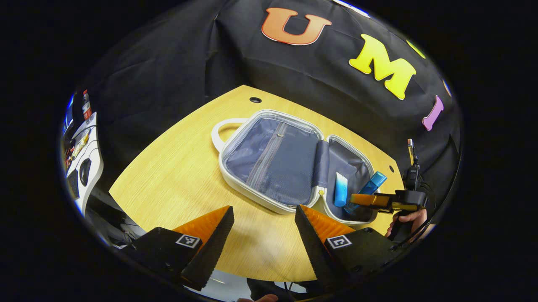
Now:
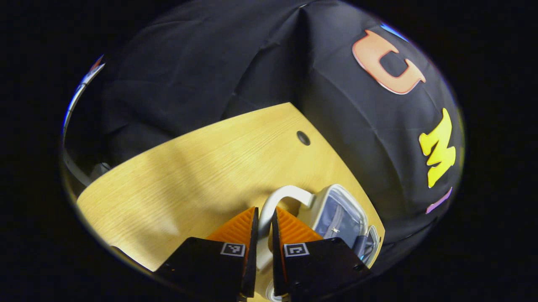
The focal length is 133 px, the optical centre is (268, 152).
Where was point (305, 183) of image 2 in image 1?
hidden
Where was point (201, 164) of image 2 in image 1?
[197, 124]
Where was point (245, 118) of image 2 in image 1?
[213, 101]
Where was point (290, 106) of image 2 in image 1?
[244, 86]
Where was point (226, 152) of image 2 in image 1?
[207, 117]
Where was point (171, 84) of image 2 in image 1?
[162, 105]
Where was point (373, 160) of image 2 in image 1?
[323, 95]
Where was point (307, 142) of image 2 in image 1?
[259, 101]
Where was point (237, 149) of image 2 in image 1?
[213, 115]
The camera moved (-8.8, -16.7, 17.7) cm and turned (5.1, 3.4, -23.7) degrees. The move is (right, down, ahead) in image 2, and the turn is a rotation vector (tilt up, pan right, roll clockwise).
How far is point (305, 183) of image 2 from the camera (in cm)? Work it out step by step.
Same point in image 1: hidden, so can't triangulate
Estimated depth: about 28.0 cm
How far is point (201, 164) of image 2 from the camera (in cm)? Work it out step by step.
Same point in image 1: (197, 124)
Lens distortion: too large to triangulate
Estimated depth: about 17.8 cm
